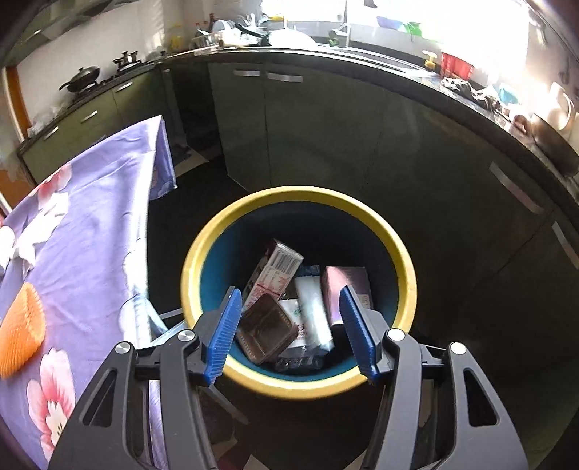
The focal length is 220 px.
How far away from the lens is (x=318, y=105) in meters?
0.50

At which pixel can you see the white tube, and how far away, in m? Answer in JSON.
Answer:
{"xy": [313, 311], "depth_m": 0.253}

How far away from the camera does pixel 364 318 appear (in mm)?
88

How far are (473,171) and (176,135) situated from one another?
75.12 inches

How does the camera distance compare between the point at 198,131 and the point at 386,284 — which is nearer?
the point at 386,284

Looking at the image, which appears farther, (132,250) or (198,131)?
(198,131)

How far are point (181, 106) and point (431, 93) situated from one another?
1454mm

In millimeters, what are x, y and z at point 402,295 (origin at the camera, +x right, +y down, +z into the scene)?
(111, 59, 194)

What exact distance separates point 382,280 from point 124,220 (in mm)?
288

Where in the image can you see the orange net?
(20, 333)

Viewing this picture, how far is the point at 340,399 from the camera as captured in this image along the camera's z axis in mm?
615

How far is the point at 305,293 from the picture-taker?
0.27 m

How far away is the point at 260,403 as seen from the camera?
610 mm

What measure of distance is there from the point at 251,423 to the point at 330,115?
0.98 metres

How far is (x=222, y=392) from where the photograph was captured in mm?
626

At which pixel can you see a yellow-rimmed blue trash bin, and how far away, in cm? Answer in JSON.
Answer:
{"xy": [406, 274], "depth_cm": 20.1}

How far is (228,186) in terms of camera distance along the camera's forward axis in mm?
1248

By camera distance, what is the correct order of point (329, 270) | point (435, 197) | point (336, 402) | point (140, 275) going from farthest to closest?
point (336, 402) → point (435, 197) → point (329, 270) → point (140, 275)

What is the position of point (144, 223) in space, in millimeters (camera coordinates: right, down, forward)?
(-137, -12, 180)

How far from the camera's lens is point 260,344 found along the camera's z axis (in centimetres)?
25.8
